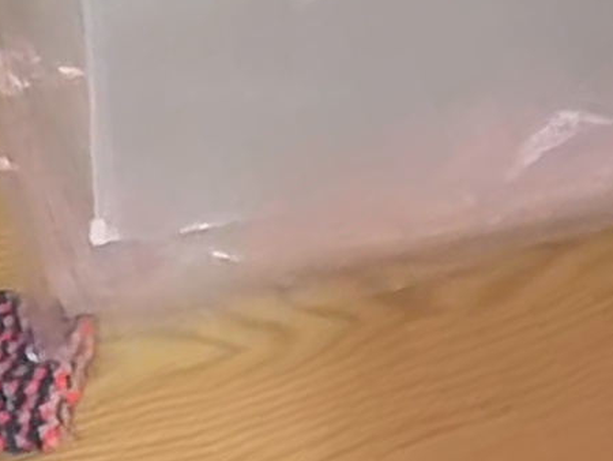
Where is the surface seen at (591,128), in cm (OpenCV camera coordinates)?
(14.0, -5.0, 54.1)

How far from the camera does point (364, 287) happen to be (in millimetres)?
510

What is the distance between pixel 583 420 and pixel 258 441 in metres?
0.141

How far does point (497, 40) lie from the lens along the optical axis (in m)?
0.614

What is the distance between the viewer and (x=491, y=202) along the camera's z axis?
0.507 metres

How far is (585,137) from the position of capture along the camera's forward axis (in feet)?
1.772

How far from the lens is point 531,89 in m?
0.585

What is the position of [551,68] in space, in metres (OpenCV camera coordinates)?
(0.130, -0.086, 0.589)

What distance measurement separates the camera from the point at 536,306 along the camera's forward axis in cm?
50.9

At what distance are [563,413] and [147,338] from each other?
18.7 cm

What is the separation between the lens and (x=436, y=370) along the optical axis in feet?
1.606

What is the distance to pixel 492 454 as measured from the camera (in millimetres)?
461

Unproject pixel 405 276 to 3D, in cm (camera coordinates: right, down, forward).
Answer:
(4.6, 2.1, 50.2)

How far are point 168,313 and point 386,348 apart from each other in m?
0.101

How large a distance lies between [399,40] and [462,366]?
0.219 m

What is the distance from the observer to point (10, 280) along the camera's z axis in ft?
1.669
